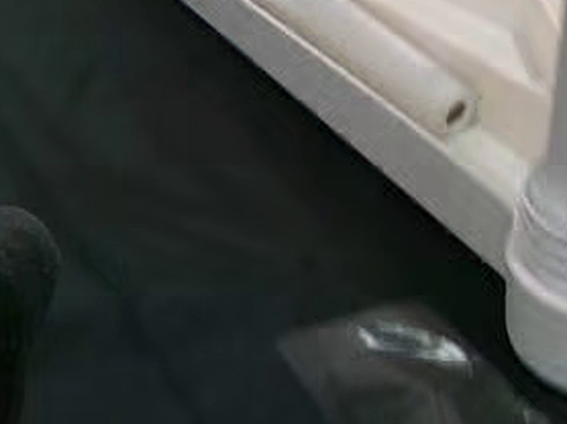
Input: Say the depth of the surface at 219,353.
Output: 25.0 centimeters
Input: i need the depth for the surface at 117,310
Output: 26.7 centimeters
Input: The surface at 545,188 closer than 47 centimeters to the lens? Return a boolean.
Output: true
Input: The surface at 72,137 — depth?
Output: 35.4 centimeters
